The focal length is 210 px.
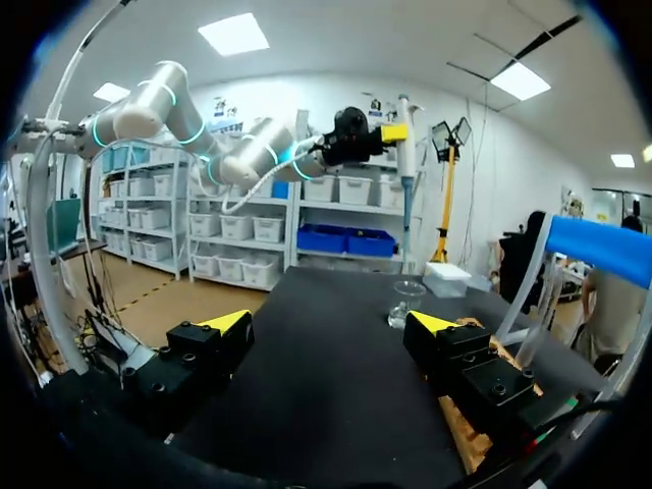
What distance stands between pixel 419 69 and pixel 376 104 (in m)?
0.703

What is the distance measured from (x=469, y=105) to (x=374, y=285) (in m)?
2.906

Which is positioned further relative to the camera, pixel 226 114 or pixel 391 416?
pixel 226 114

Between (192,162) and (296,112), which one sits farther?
(192,162)

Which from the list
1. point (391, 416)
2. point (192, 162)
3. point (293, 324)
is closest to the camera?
point (391, 416)

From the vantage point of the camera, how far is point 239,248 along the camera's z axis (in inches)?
91.22

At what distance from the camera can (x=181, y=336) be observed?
62 mm

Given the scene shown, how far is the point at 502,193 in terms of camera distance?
2.183m

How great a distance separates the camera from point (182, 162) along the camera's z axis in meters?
1.965

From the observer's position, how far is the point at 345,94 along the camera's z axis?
2100 mm

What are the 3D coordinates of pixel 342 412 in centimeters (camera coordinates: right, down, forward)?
(1.5, 20.5, 19.3)

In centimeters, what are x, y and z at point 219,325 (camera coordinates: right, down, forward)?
(-5.2, 4.1, 8.6)

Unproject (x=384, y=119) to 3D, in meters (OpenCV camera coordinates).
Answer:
(0.618, -1.355, 2.136)

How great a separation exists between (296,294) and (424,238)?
2157 mm

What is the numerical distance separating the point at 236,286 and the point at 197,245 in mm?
697

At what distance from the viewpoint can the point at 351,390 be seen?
22.9 cm

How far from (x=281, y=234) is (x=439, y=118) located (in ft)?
7.499

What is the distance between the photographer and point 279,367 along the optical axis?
26.4 centimetres

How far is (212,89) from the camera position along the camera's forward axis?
83.99 inches

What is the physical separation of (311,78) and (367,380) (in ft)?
9.254

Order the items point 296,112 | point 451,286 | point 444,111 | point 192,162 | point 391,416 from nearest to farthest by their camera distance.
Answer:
1. point 391,416
2. point 451,286
3. point 296,112
4. point 192,162
5. point 444,111

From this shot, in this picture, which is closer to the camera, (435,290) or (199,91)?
(435,290)

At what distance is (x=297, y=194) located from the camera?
1.820m
